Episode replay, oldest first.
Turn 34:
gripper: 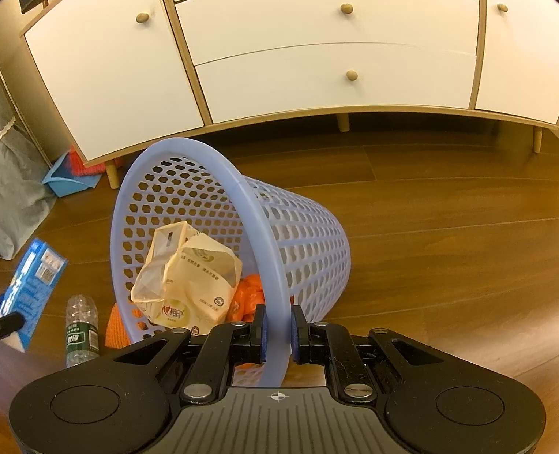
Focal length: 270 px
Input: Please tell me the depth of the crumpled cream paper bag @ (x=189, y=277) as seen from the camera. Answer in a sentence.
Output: In this image, the depth of the crumpled cream paper bag @ (x=189, y=277) is roughly 235 mm.
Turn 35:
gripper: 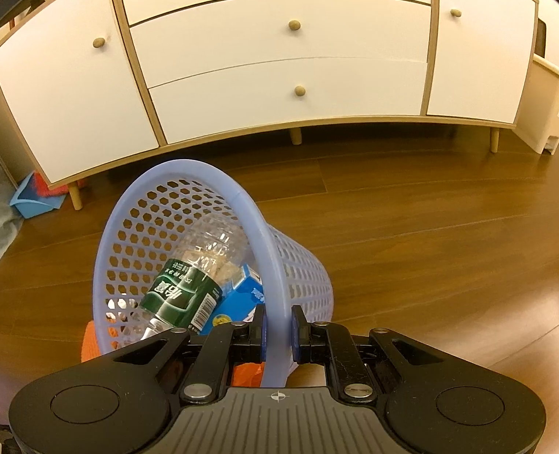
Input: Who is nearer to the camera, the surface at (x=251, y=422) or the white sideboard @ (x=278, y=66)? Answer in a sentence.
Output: Comparing how far the surface at (x=251, y=422) and the white sideboard @ (x=278, y=66) are from the camera, the nearer is the surface at (x=251, y=422).
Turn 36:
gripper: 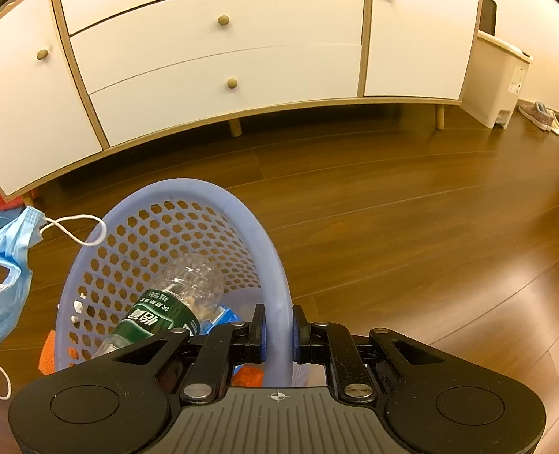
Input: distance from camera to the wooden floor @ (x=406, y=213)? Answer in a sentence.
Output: From the viewpoint of this photo, the wooden floor @ (x=406, y=213) is 505 mm away.
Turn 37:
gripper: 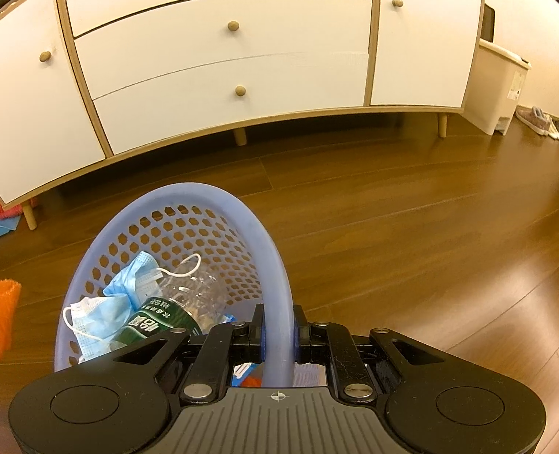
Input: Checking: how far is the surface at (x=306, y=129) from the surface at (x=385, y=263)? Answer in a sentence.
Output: A straight line from the surface at (x=306, y=129) to the surface at (x=385, y=263) would be 486 mm long.
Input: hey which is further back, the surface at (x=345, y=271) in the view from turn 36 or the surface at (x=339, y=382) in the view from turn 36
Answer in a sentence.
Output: Between the surface at (x=345, y=271) in the view from turn 36 and the surface at (x=339, y=382) in the view from turn 36, the one lying at greater depth is the surface at (x=345, y=271) in the view from turn 36.
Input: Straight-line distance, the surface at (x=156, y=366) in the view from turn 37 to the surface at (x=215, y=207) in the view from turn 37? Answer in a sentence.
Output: The real-world distance between the surface at (x=156, y=366) in the view from turn 37 and the surface at (x=215, y=207) in the view from turn 37 is approximately 99 mm.
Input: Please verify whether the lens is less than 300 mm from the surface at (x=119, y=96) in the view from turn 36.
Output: No.
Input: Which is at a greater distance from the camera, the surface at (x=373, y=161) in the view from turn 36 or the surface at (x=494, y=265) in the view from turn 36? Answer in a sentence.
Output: Of the pair the surface at (x=373, y=161) in the view from turn 36 and the surface at (x=494, y=265) in the view from turn 36, the one farther out is the surface at (x=373, y=161) in the view from turn 36.
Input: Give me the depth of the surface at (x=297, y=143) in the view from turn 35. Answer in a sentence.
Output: The estimated depth of the surface at (x=297, y=143) in the view from turn 35 from the camera is 726 mm.
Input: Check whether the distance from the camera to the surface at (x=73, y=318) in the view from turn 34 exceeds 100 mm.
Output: Yes.
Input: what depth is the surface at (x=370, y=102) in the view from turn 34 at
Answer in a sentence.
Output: Measured from the camera, the surface at (x=370, y=102) in the view from turn 34 is 515 mm away.
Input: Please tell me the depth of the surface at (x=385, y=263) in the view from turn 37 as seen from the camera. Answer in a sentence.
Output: The estimated depth of the surface at (x=385, y=263) in the view from turn 37 from the camera is 436 mm.
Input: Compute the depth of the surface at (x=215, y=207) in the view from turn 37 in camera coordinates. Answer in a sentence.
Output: The depth of the surface at (x=215, y=207) in the view from turn 37 is 148 mm.
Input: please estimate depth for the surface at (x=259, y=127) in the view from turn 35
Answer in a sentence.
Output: The camera sees the surface at (x=259, y=127) in the view from turn 35 at a depth of 565 mm.
